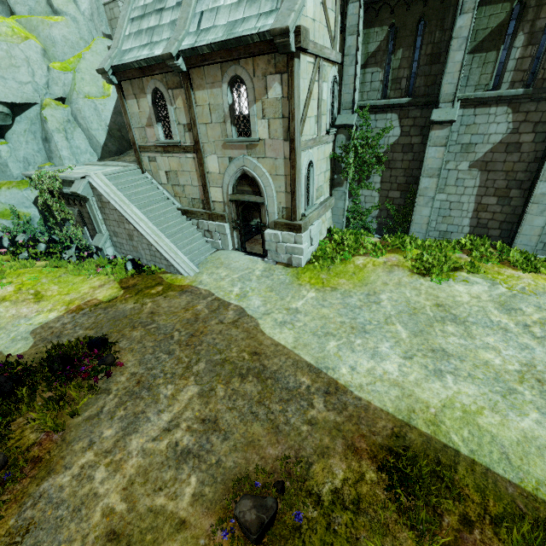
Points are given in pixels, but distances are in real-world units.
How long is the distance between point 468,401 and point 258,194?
910cm

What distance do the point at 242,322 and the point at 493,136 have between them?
11379 mm

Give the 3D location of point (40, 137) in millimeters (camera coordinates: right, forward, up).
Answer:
(-13292, 15609, 7732)

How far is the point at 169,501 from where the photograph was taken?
4.72 m

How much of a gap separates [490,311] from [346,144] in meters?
8.51

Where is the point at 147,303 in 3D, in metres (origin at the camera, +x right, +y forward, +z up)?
(-4.52, 9.80, -1.09)

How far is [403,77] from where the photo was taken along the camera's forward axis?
1071 cm

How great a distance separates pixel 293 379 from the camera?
6703mm

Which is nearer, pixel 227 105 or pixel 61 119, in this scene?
pixel 227 105

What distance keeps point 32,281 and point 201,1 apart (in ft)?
40.2

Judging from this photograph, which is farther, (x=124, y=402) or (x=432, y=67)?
(x=432, y=67)

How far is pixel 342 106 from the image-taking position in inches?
465

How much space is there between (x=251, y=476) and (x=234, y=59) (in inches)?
443

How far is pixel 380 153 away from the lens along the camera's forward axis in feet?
39.3

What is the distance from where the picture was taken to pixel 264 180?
10.4 metres

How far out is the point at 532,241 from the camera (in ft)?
33.9

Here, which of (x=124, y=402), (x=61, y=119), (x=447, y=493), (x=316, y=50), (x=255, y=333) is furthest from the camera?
(x=61, y=119)

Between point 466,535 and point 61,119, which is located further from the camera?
point 61,119

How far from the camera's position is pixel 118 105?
16016 millimetres

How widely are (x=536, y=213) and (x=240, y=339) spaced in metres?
11.5

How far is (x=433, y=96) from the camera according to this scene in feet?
34.2

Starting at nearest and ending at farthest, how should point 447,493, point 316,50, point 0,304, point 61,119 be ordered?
point 447,493
point 316,50
point 0,304
point 61,119

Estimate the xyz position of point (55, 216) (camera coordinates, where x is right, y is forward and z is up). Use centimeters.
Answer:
(-1204, 1508, 313)
